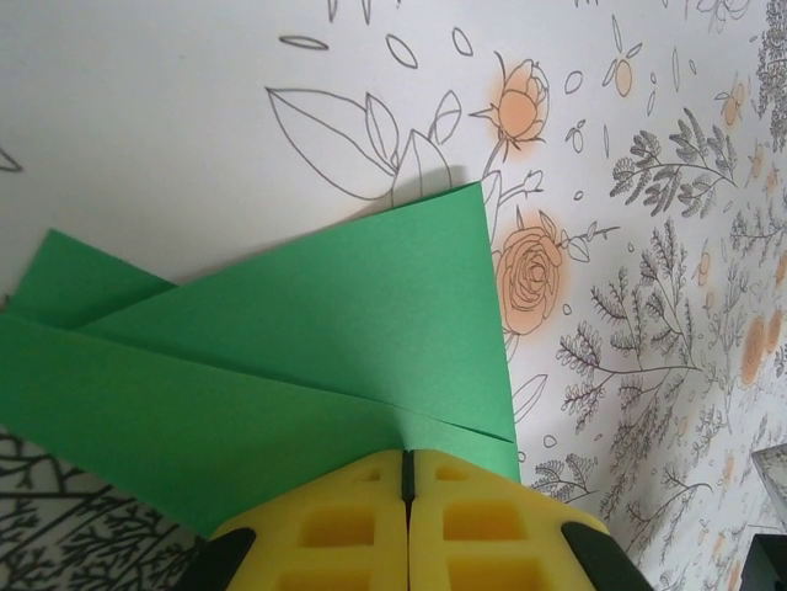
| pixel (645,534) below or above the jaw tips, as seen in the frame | Below. |
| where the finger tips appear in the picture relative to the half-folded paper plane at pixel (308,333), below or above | Below. |
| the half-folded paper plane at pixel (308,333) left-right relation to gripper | Left. |
